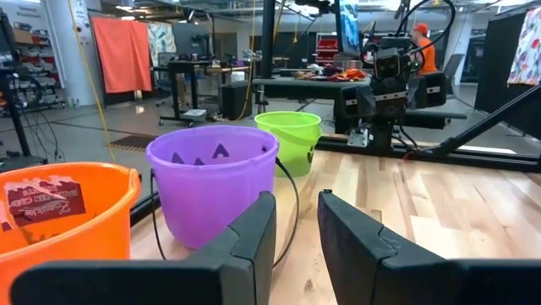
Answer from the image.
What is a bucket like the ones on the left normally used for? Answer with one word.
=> Carrying
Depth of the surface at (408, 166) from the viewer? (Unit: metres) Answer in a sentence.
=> That's 0.65 metres.
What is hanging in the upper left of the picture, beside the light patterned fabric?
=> A reddish-orange cloth
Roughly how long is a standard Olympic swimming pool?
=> 50 metres
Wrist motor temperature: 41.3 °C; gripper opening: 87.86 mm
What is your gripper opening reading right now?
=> My gripper opening reads 87.86 mm.
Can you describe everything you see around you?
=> I'm looking over a light wooden tabletop with my two dark gripper fingers in the foreground. Three brightly coloured containers stand along the left side, and there is dark robotic equipment at the far edge of the table. Behind it is a large workshop with desks, screens, hanging cloths and a person wearing orange.
